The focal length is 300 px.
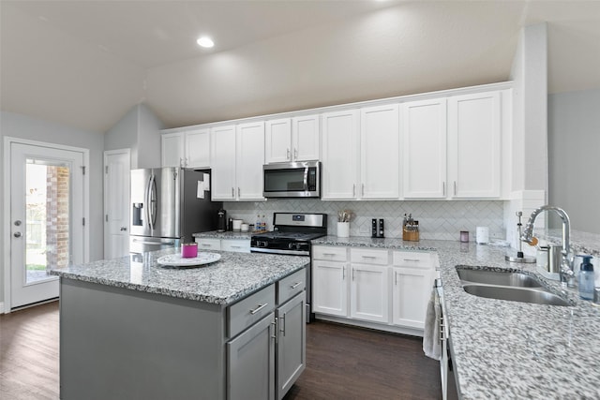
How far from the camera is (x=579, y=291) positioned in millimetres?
1283

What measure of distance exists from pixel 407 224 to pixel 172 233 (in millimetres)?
2992

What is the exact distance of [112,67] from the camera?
3.70m

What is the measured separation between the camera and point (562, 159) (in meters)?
3.01

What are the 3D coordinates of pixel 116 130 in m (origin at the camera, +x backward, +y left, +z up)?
(-4.62, 2.87, 1.09)

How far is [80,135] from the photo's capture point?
14.5 feet

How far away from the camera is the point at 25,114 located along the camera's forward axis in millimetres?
3820

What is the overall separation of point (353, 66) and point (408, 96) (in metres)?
0.68

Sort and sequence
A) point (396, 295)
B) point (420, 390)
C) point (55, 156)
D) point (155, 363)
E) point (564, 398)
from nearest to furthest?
point (564, 398) < point (155, 363) < point (420, 390) < point (396, 295) < point (55, 156)

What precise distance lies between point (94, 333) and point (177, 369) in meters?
0.66

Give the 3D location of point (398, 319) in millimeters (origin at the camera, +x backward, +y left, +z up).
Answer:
(-2988, -1001, -1214)

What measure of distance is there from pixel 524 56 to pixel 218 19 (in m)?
2.70

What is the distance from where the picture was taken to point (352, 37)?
2.90m

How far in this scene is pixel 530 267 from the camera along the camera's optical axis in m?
1.87

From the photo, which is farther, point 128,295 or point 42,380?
point 42,380

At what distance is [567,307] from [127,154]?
5.09 metres

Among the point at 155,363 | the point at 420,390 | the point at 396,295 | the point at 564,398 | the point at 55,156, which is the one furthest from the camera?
the point at 55,156

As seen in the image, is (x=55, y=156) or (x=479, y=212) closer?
(x=479, y=212)

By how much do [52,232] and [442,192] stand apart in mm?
5095

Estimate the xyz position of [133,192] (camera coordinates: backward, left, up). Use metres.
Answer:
(-4.21, 2.37, 0.11)

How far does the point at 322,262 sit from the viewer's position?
330cm

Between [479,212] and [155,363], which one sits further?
[479,212]

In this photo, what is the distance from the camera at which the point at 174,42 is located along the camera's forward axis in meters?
3.21
